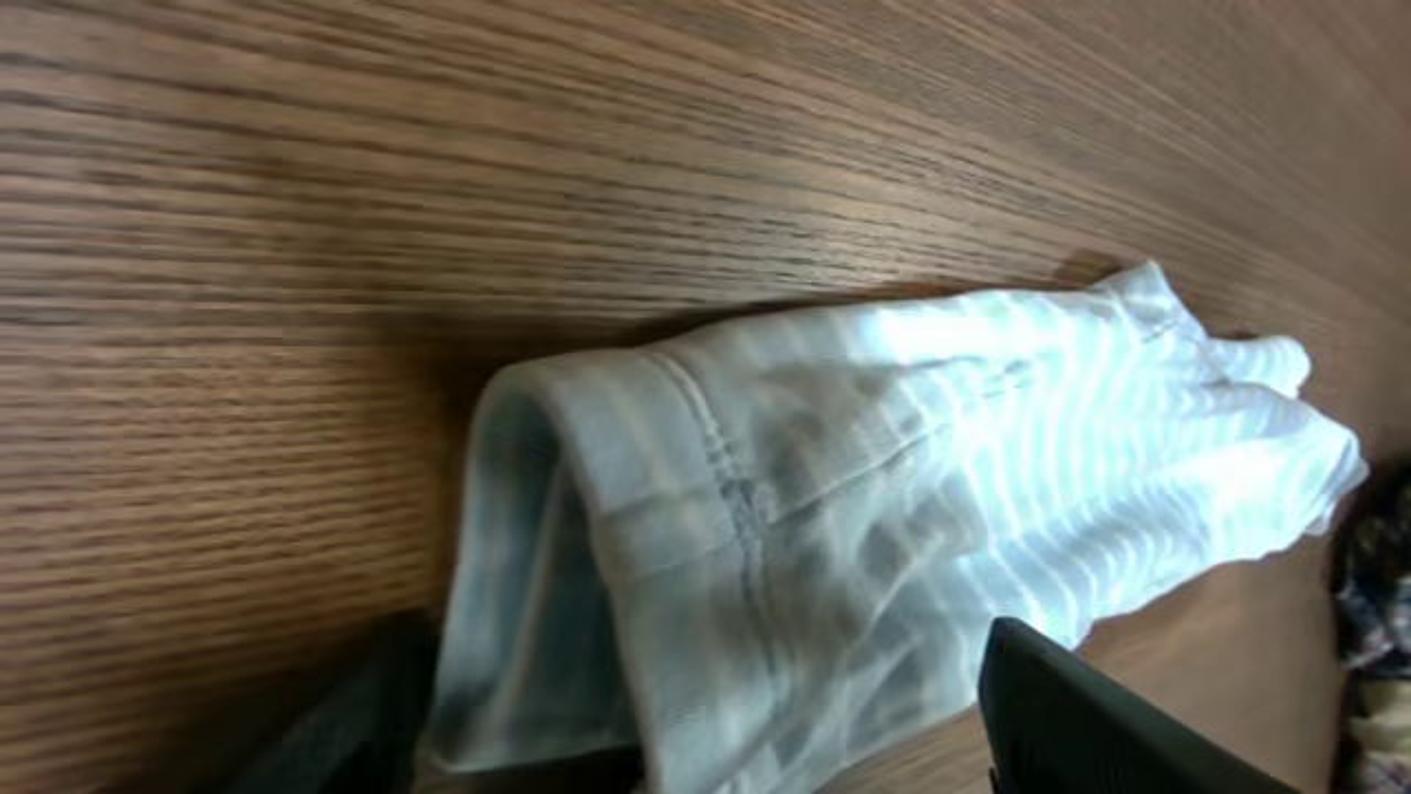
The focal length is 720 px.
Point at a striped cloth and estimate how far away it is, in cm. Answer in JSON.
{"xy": [790, 488], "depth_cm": 10.8}
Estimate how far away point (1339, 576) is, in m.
0.393
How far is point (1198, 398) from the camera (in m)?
0.199
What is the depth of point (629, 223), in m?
0.102
